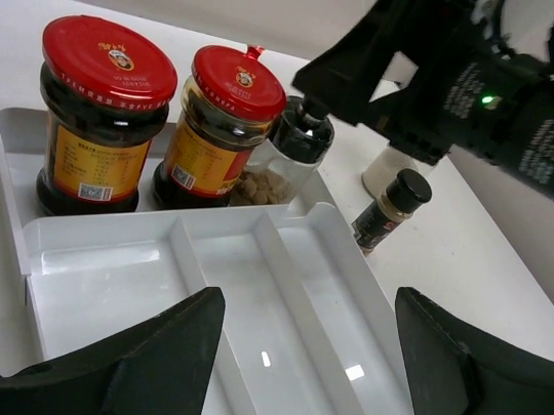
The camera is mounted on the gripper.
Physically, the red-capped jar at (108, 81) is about twelve centimetres in length.
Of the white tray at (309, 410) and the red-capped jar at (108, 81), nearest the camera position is the red-capped jar.
